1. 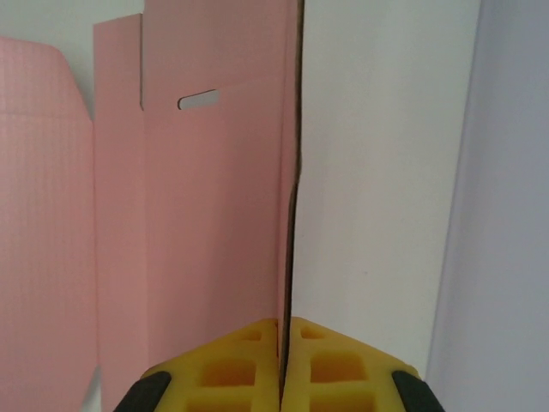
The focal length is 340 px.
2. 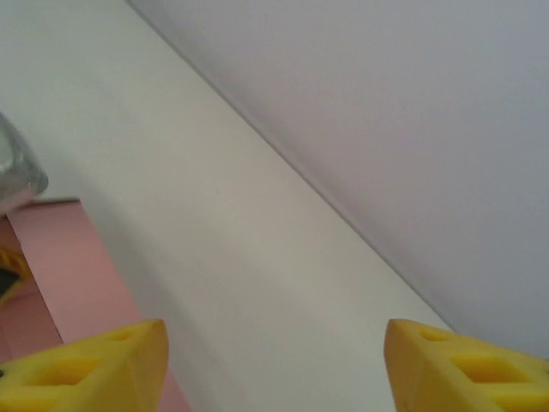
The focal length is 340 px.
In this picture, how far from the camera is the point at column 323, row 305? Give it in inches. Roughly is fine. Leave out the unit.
16

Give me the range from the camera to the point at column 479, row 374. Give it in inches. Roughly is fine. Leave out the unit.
3

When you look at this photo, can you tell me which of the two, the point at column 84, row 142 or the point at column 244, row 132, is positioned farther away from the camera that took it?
point at column 244, row 132

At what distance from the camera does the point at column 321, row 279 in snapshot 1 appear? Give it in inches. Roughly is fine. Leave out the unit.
13

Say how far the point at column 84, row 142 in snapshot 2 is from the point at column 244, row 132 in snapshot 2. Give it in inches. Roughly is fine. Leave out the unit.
10

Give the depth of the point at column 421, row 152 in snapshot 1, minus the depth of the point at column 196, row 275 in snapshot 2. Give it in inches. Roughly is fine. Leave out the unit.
3

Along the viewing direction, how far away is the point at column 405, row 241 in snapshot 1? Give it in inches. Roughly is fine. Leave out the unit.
16

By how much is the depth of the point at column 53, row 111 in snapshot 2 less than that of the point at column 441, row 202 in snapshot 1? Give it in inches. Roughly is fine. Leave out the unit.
4

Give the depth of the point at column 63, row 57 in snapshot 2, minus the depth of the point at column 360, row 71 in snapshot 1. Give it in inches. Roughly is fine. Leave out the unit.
2

